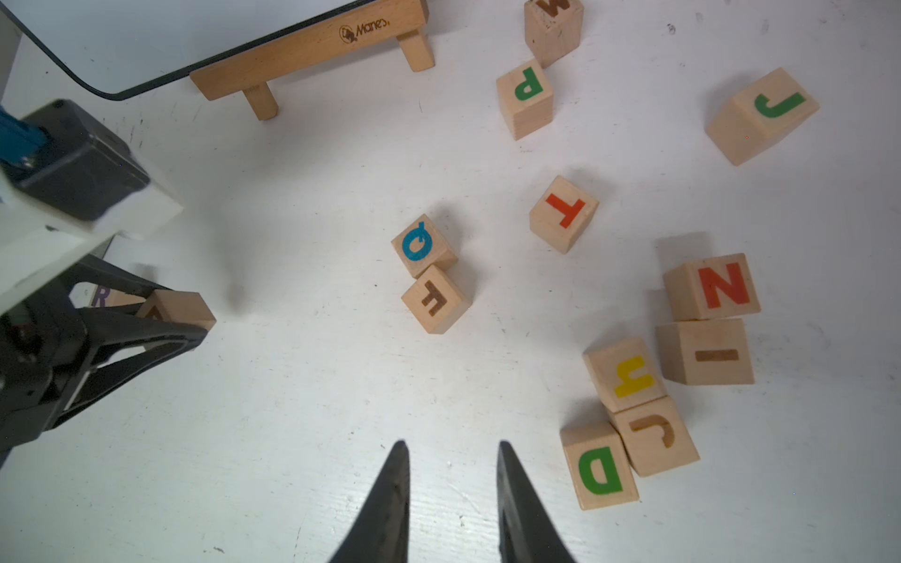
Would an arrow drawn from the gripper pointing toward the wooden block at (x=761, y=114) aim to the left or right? Right
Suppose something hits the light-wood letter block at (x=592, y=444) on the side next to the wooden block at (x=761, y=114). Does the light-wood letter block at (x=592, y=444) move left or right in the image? Left
